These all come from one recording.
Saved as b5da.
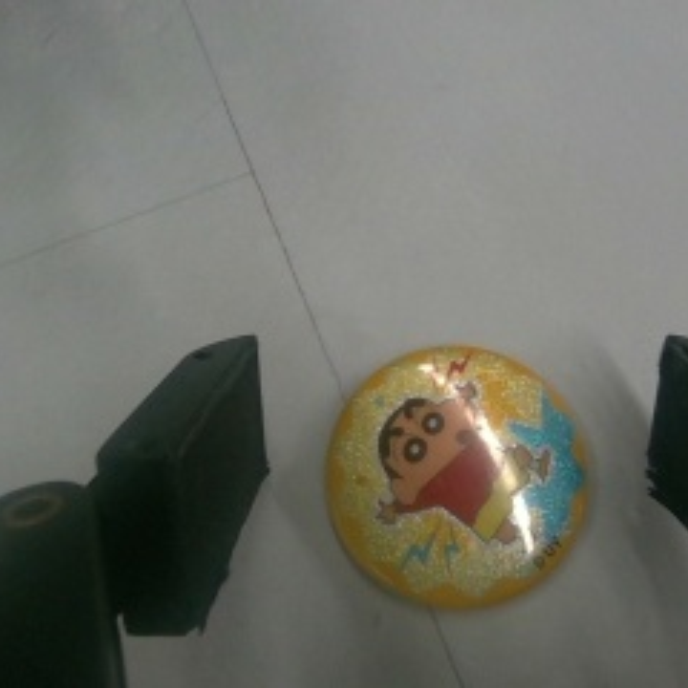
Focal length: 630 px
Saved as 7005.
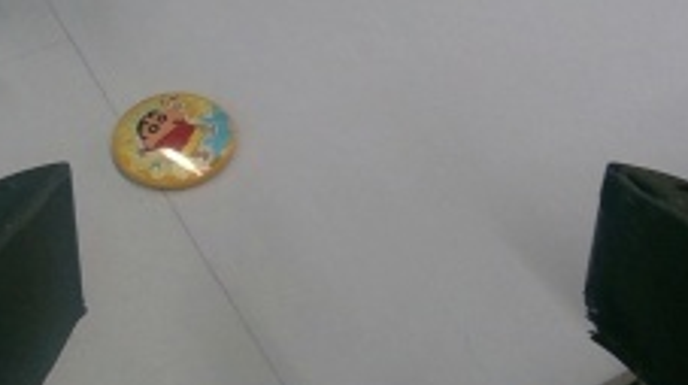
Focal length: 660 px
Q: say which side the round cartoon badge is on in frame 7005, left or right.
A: left
